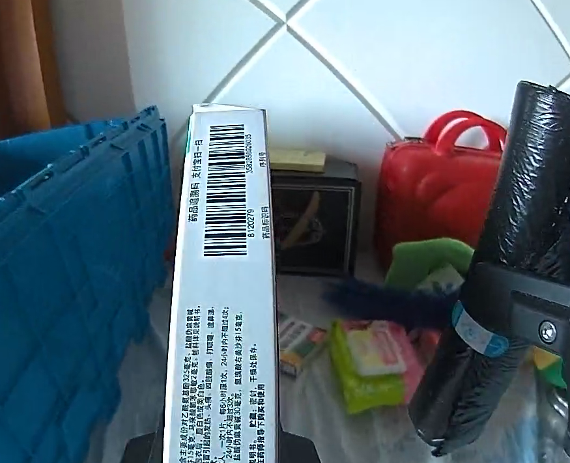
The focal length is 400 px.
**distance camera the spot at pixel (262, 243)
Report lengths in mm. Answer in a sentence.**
From where the picture was taken, the spot at pixel (262, 243) is about 88 mm away.

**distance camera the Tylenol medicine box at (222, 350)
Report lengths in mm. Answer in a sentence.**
From where the picture was taken, the Tylenol medicine box at (222, 350) is about 74 mm away.

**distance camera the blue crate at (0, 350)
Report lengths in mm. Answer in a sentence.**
From where the picture was taken, the blue crate at (0, 350) is about 184 mm away.

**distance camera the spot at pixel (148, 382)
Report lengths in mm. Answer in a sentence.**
From where the picture was taken, the spot at pixel (148, 382) is about 468 mm away.

